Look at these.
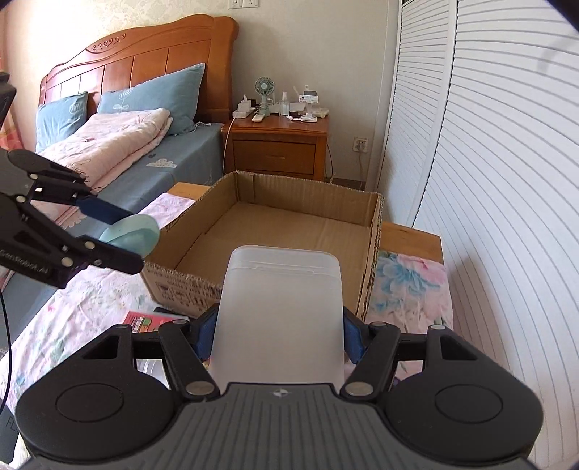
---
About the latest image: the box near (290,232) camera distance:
41.5cm
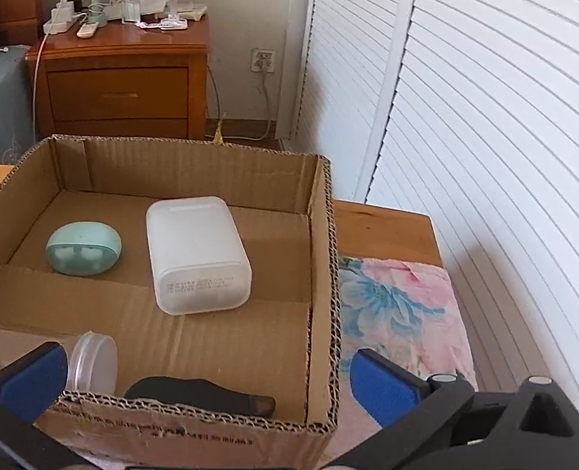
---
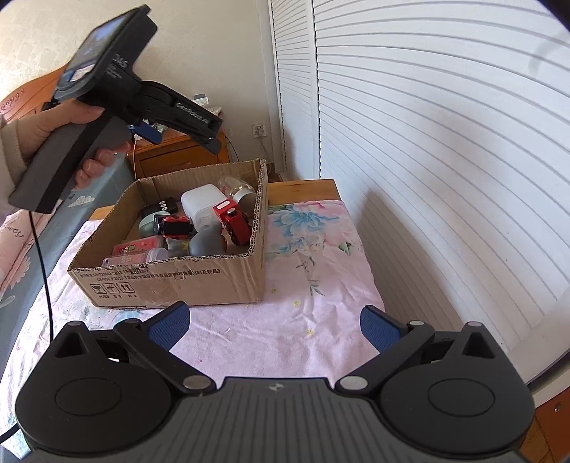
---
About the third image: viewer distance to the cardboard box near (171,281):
27.1cm
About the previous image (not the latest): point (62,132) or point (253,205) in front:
point (253,205)
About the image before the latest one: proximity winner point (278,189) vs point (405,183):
point (278,189)
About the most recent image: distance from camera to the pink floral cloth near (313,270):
32.9cm
